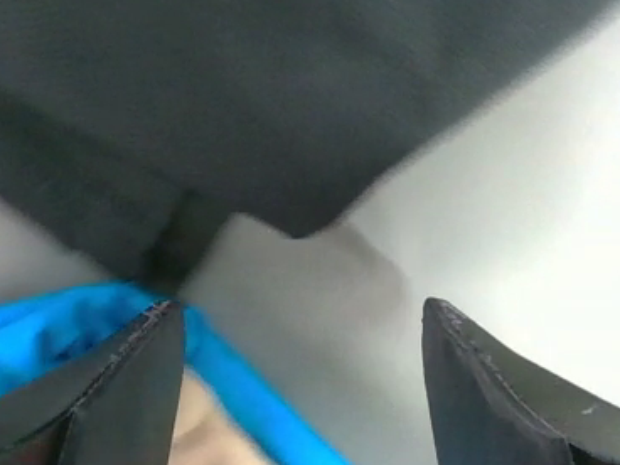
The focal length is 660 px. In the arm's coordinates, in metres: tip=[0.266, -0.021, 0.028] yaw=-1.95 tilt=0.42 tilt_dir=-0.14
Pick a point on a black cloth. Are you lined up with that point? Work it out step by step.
Black cloth: pixel (137, 26)
Going straight down, the gripper lands at: (308, 283)
Error right in the image ≈ -0.036 m
Error up in the image ≈ 0.062 m
Image right, in the arm's axes = (cos(yaw), sin(yaw)) = (cos(-1.95), sin(-1.95)) = (-0.370, -0.929)
Image up, in the arm's axes = (-sin(yaw), cos(yaw)) = (0.929, -0.370)
Move = error right * image right + error up * image up = -0.036 * (-0.370, -0.929) + 0.062 * (0.929, -0.370) = (0.071, 0.011) m
New position = tip + move = (0.266, -0.021) + (0.071, 0.011) = (0.337, -0.010) m
Length of the move = sqrt(0.071^2 + 0.011^2) = 0.072 m
Lined up (within 0.02 m)? 0.072 >= 0.02, so no
